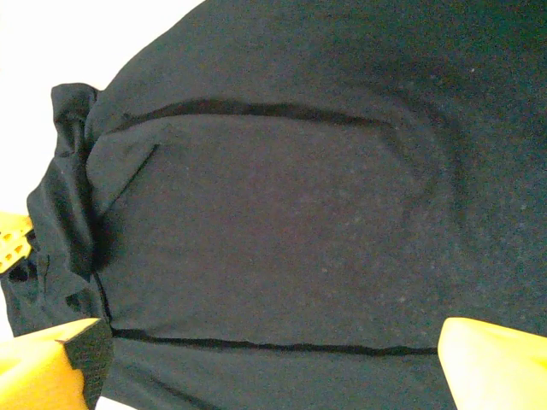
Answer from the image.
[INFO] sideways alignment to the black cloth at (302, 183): right: 2.0 centimeters
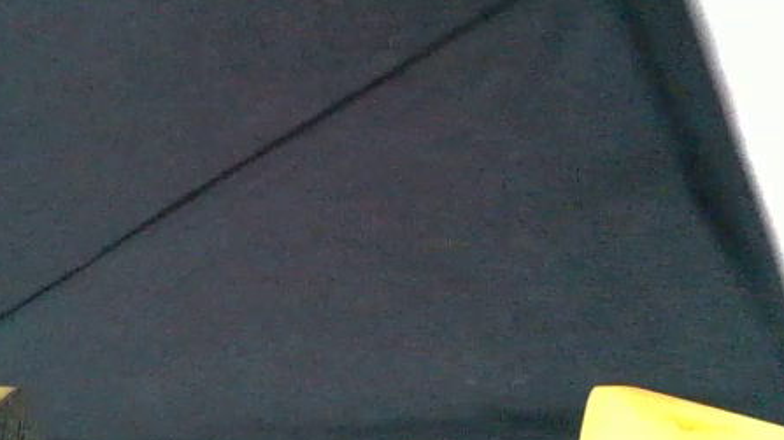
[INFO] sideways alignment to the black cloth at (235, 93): left: 2.2 centimeters
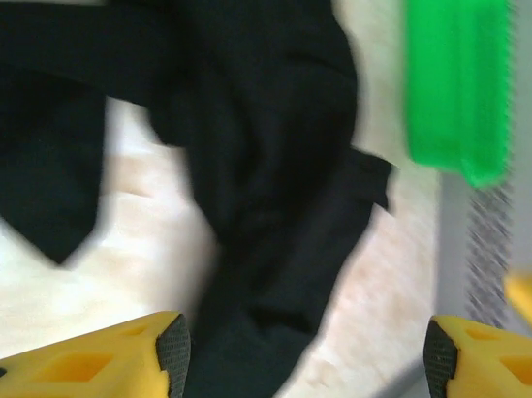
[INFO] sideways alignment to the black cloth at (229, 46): left: 5.3 centimeters
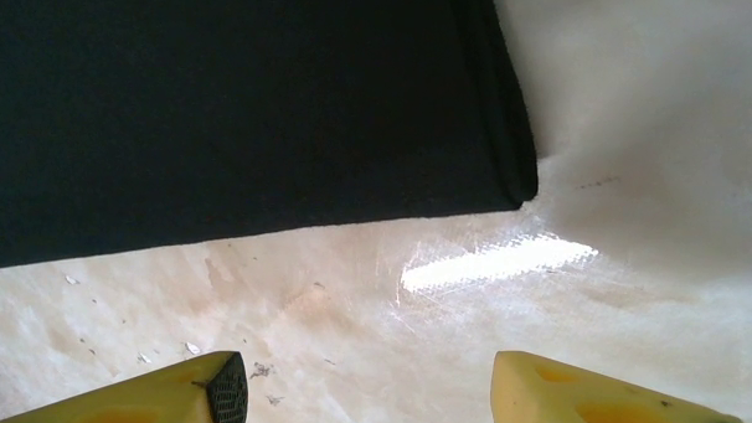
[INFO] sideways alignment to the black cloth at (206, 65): left: 4.3 centimeters
